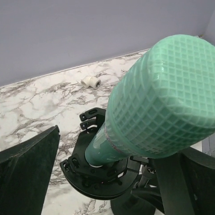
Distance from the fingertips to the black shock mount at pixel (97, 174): 5.9 centimeters.
